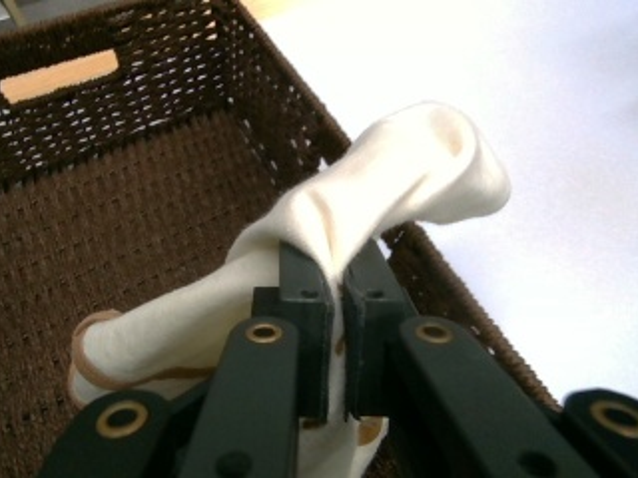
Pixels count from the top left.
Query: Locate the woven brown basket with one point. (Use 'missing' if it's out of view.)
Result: (54, 230)
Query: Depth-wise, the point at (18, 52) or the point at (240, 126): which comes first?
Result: The point at (18, 52), I think.
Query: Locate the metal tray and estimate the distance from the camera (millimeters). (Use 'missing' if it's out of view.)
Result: missing
